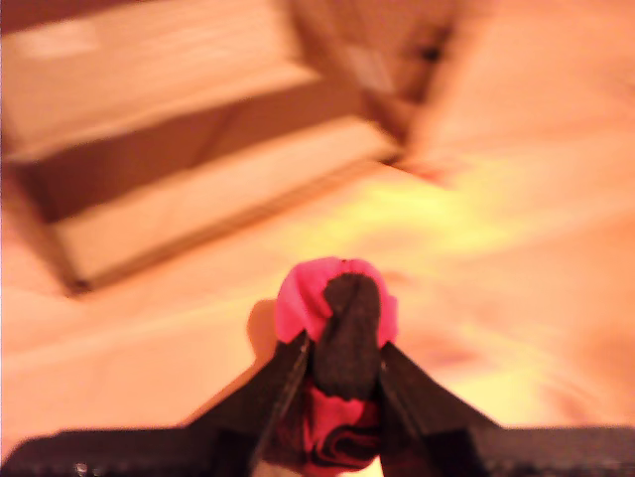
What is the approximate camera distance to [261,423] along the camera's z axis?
78 millimetres

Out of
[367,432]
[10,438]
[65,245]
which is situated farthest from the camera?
[65,245]

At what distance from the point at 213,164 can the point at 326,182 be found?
49mm

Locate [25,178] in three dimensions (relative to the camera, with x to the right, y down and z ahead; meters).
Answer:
(-0.118, -0.026, 0.180)

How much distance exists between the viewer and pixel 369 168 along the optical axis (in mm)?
204

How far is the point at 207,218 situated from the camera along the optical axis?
18.3cm

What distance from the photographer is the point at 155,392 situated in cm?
15.1

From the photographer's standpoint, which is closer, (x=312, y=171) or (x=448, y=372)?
(x=448, y=372)

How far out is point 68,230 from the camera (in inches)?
6.82

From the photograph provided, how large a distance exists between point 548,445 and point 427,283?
0.126 m

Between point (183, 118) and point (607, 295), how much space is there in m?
0.192

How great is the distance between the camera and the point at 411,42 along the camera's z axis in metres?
0.245

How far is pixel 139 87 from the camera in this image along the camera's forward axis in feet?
0.633

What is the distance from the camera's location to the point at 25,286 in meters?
0.163

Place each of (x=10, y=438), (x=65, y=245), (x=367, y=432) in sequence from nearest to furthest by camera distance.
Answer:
(x=367, y=432), (x=10, y=438), (x=65, y=245)

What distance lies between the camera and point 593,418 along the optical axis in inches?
6.26

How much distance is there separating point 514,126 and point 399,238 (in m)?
0.093

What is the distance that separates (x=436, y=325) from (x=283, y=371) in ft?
0.290

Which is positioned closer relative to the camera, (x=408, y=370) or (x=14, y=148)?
(x=408, y=370)

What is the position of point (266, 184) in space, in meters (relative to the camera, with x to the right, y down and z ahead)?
(-0.023, -0.025, 0.192)

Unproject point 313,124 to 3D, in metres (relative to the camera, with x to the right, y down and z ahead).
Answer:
(-0.003, -0.054, 0.205)

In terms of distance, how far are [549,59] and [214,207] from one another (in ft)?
0.674

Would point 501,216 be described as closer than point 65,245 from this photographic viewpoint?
No
